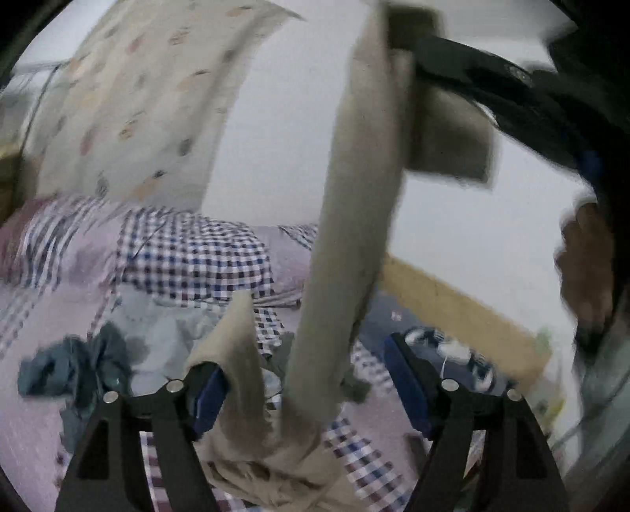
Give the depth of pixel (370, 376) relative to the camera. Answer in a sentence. Looking through the camera, pixel (370, 376) is about 32.8 in away.
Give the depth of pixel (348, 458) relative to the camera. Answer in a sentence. Looking through the camera, pixel (348, 458) is about 17.3 in away.
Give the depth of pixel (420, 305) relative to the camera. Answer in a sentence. Looking through the camera, pixel (420, 305) is about 46.4 in away.
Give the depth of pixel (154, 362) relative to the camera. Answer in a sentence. Looking through the camera, pixel (154, 362) is about 17.2 in away.
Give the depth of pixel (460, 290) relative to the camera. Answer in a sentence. Looking through the camera, pixel (460, 290) is about 41.0 in away.
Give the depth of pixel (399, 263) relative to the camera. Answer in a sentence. Looking through the camera, pixel (399, 263) is about 52.9 in away.
